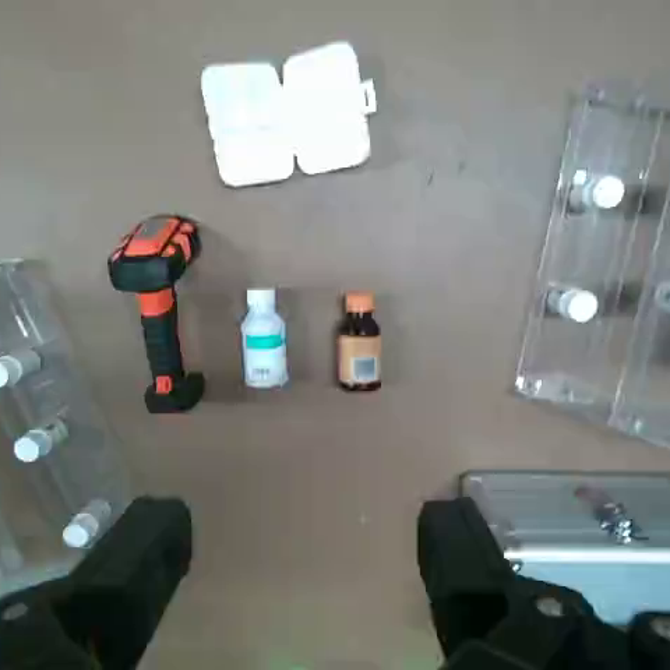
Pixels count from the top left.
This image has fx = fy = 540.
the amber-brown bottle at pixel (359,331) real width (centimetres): 4.3
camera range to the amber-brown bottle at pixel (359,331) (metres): 0.548
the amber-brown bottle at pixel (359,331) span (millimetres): 99
